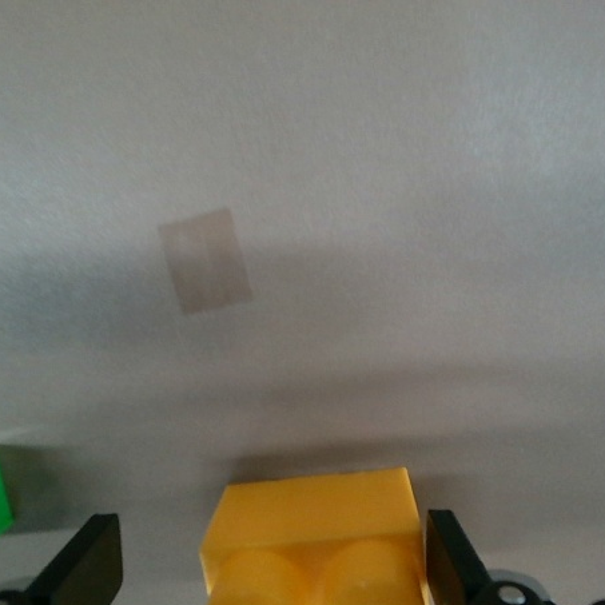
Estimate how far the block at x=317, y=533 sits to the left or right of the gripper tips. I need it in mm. right: 13 millimetres
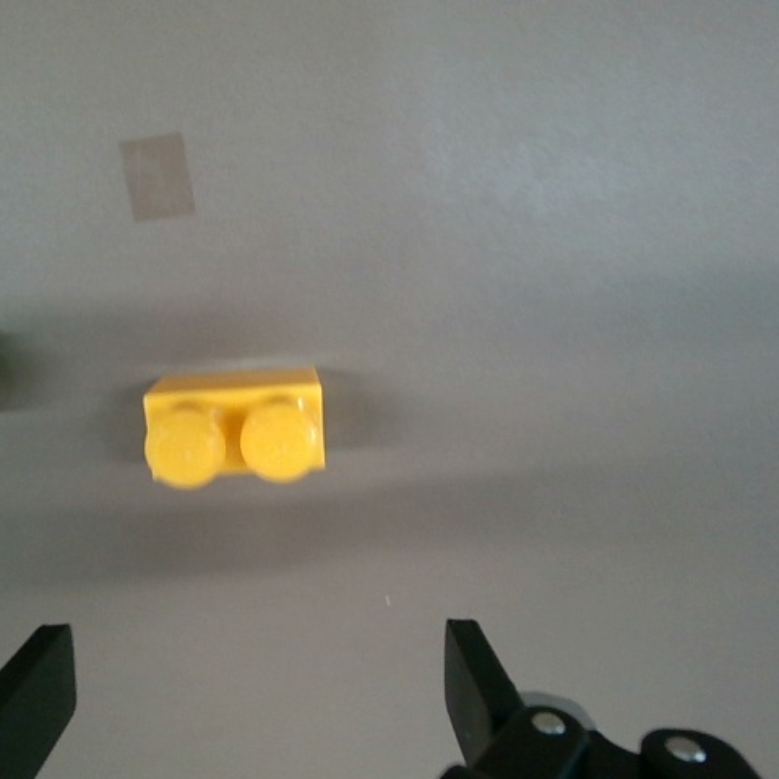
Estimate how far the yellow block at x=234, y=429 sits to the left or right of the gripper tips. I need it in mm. left: 13 millimetres
